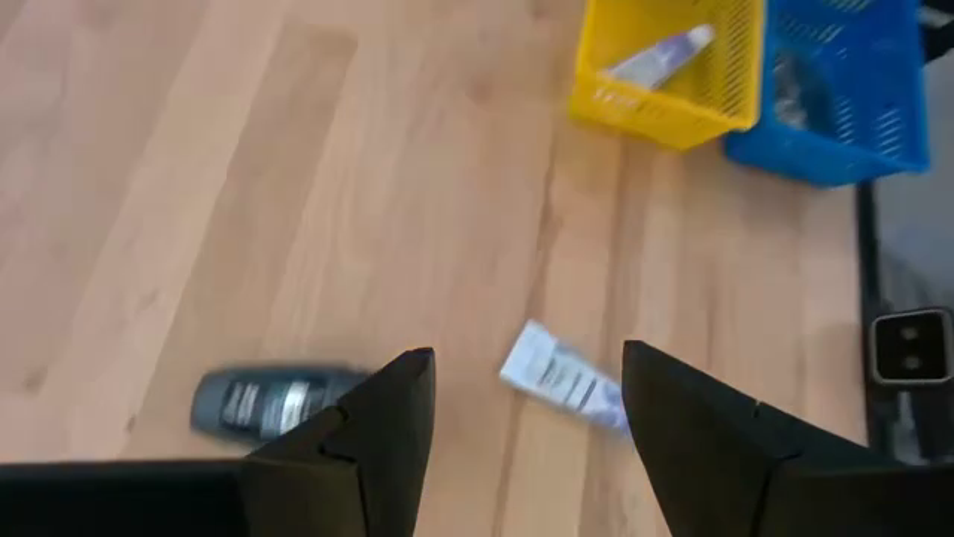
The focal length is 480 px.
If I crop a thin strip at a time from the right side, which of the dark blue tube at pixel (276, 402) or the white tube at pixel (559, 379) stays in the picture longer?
the dark blue tube
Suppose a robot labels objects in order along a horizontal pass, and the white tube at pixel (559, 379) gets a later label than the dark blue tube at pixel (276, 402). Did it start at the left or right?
left
